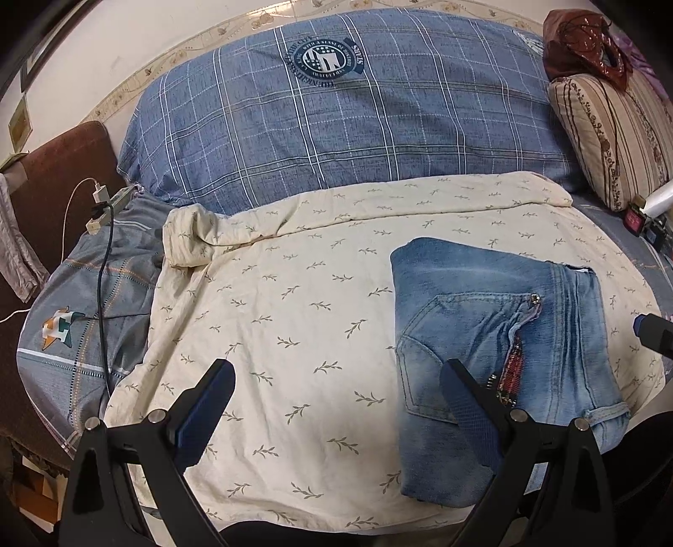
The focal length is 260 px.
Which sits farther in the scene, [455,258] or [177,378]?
[177,378]

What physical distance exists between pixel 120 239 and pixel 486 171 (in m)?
0.764

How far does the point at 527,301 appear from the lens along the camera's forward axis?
0.171 meters

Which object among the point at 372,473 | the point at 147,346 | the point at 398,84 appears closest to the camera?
the point at 372,473

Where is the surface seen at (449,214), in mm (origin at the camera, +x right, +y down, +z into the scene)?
(182, -118, 371)

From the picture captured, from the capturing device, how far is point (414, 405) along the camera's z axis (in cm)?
17.4

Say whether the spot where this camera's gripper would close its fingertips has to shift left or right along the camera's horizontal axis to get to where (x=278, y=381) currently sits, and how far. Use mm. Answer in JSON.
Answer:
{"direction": "left", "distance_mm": 56}

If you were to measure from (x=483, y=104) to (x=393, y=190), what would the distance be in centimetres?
30.7

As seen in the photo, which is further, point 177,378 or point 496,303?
point 177,378

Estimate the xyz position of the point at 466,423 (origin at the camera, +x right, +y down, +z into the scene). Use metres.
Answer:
(0.049, 0.050, 0.078)

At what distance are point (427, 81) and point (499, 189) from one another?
0.870 ft

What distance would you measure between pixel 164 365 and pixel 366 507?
0.286 m

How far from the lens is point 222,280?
1.221ft

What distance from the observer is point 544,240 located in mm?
279

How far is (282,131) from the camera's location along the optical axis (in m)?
0.433

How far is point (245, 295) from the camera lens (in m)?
0.336

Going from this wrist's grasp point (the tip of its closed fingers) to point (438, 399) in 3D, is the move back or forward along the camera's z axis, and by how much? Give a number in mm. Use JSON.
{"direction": "forward", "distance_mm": 30}

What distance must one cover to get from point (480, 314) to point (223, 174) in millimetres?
521

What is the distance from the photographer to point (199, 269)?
1.297 feet

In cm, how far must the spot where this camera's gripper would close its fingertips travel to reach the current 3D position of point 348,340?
12.7

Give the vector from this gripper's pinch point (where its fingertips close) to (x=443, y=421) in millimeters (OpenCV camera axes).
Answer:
(75, 56, 20)

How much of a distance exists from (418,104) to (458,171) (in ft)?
0.530

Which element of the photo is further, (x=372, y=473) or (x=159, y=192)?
(x=159, y=192)

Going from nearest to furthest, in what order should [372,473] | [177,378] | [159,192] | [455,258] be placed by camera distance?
[372,473]
[455,258]
[177,378]
[159,192]

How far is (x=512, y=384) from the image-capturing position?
138 mm

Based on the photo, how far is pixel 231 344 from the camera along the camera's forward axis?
0.276 m

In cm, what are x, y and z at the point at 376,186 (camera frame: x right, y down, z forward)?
(7.9, -20.0, 46.9)
